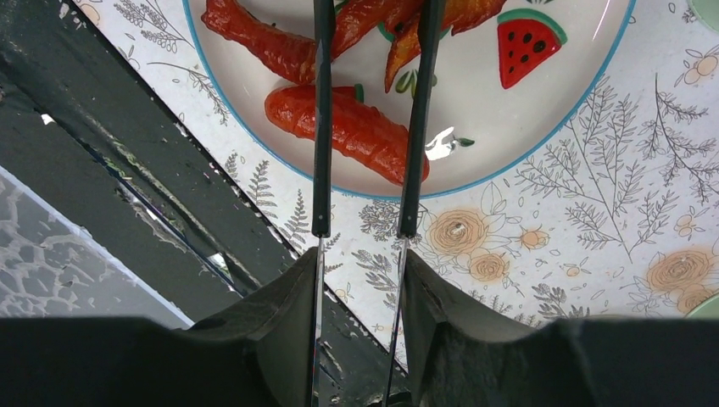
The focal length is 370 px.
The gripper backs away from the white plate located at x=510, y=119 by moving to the left.
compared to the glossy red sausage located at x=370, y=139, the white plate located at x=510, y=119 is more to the right in this shot.
